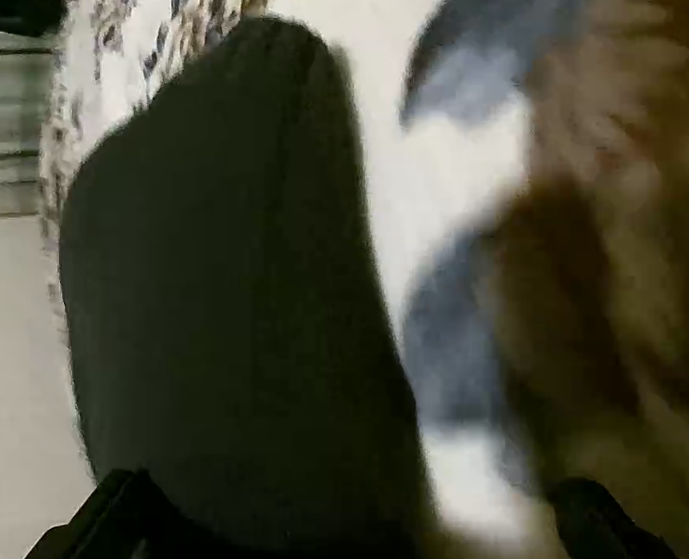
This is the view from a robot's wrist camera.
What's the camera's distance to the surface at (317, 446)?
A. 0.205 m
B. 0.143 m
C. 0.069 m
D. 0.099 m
D
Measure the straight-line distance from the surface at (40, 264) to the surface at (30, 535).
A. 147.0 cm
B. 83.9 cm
B
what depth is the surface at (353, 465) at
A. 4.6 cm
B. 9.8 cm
B
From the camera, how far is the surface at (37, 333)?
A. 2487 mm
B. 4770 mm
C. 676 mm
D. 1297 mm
D
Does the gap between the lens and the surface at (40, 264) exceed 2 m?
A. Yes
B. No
B
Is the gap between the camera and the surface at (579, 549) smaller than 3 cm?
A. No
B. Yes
A
